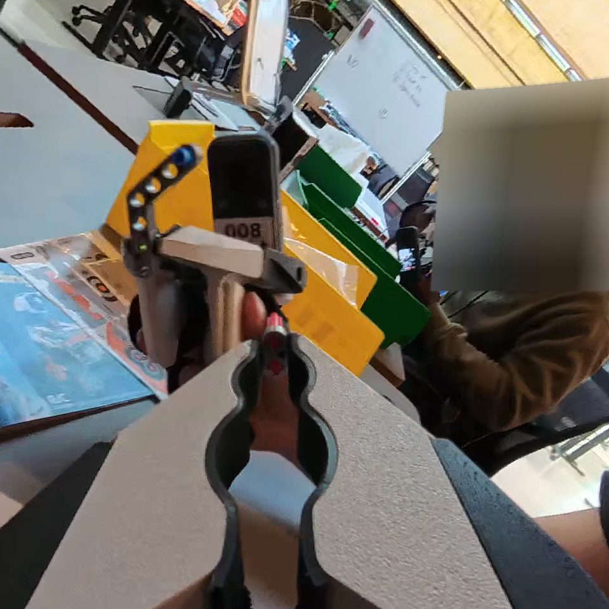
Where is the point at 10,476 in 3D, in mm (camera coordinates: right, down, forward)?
(-142, 84, 227)

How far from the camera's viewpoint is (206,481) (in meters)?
0.082

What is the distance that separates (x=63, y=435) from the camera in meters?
0.269

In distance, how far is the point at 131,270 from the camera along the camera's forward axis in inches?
7.59

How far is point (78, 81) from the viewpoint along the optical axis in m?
0.805

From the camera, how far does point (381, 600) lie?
62 millimetres

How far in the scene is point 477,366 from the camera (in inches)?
40.26

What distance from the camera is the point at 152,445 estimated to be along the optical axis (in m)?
0.090

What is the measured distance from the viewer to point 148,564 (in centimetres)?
6.6

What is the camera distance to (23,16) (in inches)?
140.58
